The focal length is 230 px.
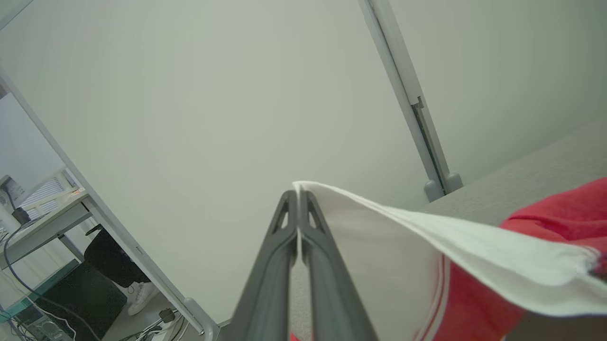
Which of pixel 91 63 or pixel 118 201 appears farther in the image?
pixel 118 201

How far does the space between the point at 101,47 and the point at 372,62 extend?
2.352ft

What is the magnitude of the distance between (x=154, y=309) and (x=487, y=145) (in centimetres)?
192.7

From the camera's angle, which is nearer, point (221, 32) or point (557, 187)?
point (557, 187)

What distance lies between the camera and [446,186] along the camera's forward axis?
2.363 ft

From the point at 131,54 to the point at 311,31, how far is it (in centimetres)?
47.6

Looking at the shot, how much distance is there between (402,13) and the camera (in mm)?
573

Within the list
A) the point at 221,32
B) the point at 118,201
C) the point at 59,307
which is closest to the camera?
the point at 221,32

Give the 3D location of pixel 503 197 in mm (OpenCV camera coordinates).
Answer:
(308, 26, 347)

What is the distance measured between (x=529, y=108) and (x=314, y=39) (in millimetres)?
643

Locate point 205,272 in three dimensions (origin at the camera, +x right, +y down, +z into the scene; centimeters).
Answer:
(-34.2, 32.2, 80.7)

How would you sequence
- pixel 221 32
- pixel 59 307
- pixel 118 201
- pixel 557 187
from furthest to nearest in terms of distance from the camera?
pixel 59 307 > pixel 118 201 > pixel 221 32 > pixel 557 187

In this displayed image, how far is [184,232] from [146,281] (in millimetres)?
1145

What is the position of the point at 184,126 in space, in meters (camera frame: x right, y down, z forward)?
(-0.338, -0.155, 0.655)

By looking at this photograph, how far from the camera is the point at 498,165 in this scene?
688 mm

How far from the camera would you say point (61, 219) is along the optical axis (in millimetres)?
830

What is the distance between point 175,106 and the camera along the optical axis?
2.090 feet

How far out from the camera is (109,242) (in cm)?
140.3

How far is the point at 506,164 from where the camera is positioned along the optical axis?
0.687 metres

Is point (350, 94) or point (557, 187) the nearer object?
point (557, 187)

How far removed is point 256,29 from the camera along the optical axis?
58.4 centimetres

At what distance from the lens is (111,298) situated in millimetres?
1607

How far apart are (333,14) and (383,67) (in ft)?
0.618
